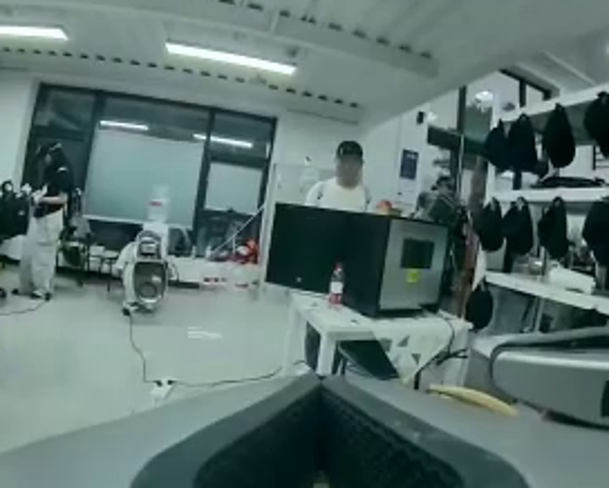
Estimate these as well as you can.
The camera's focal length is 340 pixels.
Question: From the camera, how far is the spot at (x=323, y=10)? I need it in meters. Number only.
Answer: 2.402

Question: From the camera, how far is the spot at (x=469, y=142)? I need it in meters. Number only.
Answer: 5.568

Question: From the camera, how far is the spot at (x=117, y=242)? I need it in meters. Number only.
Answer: 4.240

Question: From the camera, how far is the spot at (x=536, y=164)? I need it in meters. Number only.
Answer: 1.412

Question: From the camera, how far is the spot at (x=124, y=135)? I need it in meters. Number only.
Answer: 4.264

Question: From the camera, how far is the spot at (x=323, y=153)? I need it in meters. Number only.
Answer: 4.700

